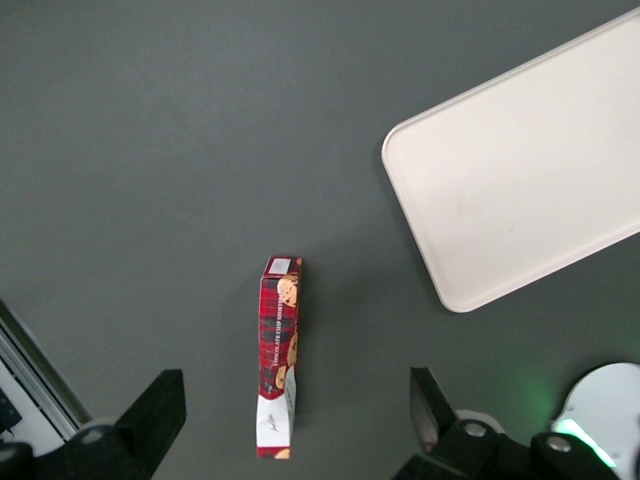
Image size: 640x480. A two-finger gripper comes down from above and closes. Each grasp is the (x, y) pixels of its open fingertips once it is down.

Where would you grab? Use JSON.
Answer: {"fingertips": [[252, 356], [301, 357]]}

